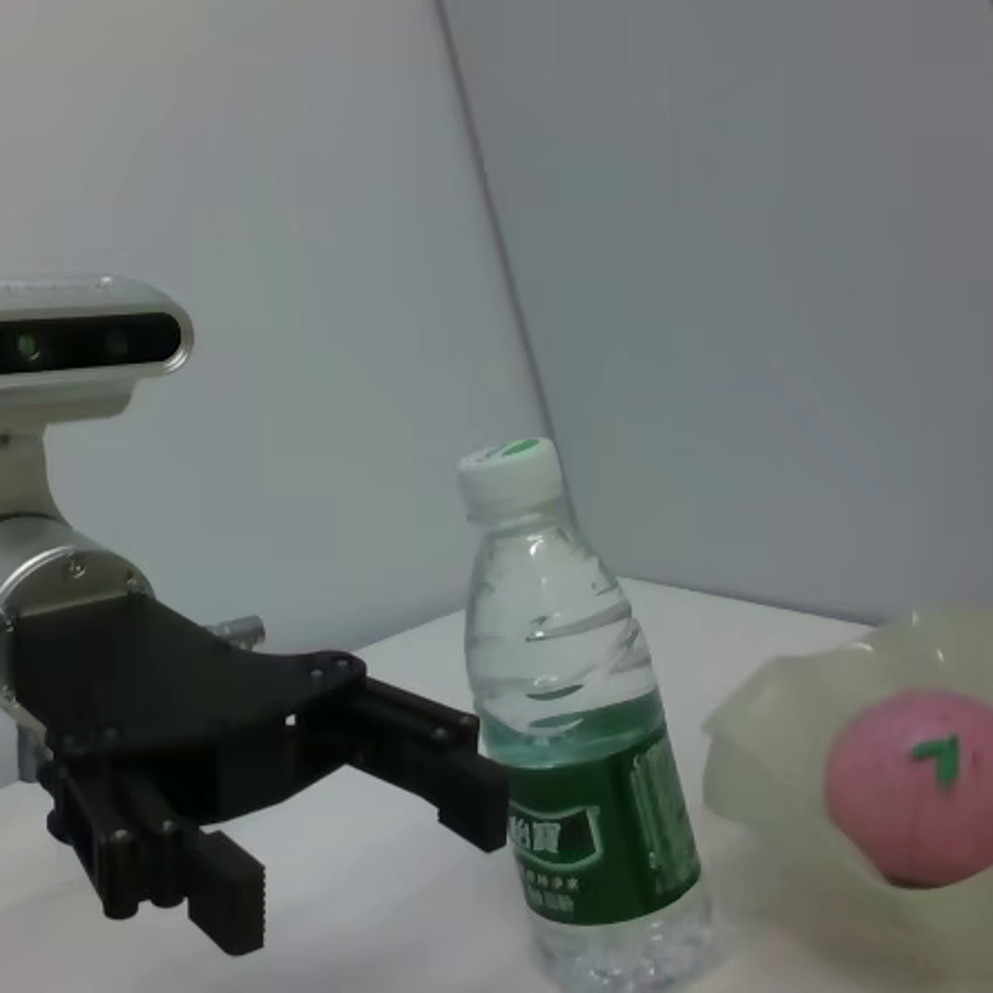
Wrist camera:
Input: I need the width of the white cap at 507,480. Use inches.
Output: ~1.2 inches
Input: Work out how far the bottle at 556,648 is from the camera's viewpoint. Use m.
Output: ~0.417 meters
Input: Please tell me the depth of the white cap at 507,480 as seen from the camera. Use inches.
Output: ~16.4 inches
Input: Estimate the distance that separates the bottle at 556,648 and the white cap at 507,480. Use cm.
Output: ~5.4 centimeters
